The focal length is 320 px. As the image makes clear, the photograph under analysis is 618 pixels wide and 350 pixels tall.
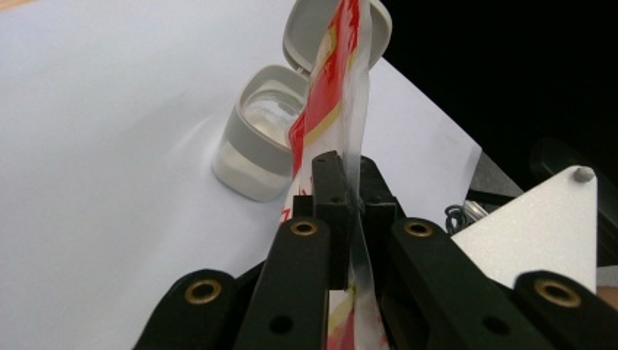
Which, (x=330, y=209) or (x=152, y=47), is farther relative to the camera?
(x=152, y=47)

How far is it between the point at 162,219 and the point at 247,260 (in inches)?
3.19

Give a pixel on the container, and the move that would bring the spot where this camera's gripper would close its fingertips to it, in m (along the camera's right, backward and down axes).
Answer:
(255, 142), offset (-0.048, -0.117, -0.026)

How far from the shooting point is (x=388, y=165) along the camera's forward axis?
407 millimetres

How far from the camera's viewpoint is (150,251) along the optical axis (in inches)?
10.05

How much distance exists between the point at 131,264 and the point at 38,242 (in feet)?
0.209

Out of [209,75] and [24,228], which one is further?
[209,75]

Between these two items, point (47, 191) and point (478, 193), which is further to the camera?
point (478, 193)

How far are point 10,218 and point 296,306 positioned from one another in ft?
0.899

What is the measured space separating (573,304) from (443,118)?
48.3 centimetres

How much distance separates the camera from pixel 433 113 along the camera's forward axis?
492 millimetres

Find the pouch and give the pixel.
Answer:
[343,80]

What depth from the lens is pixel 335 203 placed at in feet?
0.268

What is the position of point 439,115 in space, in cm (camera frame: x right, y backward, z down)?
(20.4, -49.4, -9.3)

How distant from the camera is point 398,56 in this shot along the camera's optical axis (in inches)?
43.95

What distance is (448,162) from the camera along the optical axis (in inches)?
18.12

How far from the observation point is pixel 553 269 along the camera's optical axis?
0.333 feet

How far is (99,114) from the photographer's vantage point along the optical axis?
0.926ft

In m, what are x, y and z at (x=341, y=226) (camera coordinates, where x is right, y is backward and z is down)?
(0.008, -0.082, 0.013)
